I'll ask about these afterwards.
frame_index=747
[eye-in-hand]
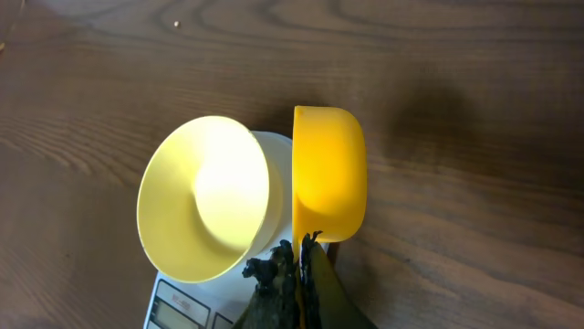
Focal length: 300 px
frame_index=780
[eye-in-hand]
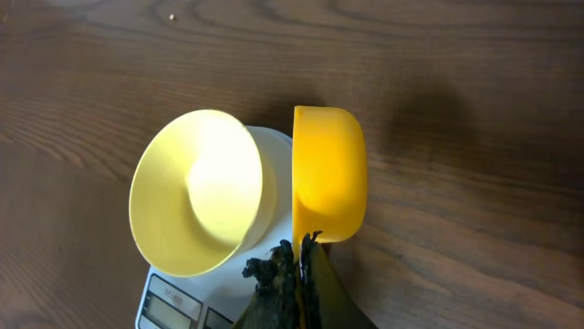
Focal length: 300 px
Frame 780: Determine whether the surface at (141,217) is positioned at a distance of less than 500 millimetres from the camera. yes
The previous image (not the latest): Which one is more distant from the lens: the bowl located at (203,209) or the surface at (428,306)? the bowl located at (203,209)
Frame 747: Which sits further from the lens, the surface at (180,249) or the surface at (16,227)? the surface at (16,227)
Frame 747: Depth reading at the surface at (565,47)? around 211 millimetres
